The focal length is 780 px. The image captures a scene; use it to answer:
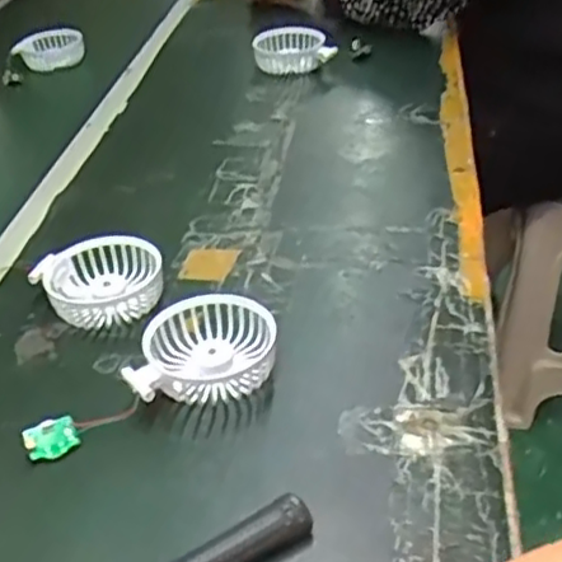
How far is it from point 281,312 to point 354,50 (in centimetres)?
53.1

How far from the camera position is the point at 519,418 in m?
1.375

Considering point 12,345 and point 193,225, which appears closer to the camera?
point 12,345

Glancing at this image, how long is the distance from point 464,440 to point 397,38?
744 millimetres

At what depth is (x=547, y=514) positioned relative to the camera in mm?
1225

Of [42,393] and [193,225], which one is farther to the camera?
[193,225]

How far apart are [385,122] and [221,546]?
1.850ft

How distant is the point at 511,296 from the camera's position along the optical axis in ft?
4.278

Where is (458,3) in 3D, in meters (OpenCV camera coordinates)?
(0.230, -0.360, 1.022)

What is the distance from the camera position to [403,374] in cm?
53.1

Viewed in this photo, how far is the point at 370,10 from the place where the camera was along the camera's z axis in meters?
1.064

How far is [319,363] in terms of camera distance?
21.68 inches

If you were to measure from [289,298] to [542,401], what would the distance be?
88.6 centimetres

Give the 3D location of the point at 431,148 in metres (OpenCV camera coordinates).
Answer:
(0.155, -0.136, 0.805)

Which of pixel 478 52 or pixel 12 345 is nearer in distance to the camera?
pixel 12 345

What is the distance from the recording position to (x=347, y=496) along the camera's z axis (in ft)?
1.498

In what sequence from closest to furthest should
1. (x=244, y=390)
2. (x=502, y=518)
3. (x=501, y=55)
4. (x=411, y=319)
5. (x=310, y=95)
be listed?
1. (x=502, y=518)
2. (x=244, y=390)
3. (x=411, y=319)
4. (x=310, y=95)
5. (x=501, y=55)

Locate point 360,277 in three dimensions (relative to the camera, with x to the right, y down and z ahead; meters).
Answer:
(0.064, -0.002, 0.629)

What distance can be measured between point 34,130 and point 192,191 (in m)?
0.589

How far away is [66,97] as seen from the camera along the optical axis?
117.5 centimetres

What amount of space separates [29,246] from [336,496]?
380mm

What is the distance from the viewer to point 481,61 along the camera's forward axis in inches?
43.36

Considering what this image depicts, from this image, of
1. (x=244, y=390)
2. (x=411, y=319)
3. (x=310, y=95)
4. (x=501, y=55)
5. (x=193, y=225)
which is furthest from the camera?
(x=501, y=55)
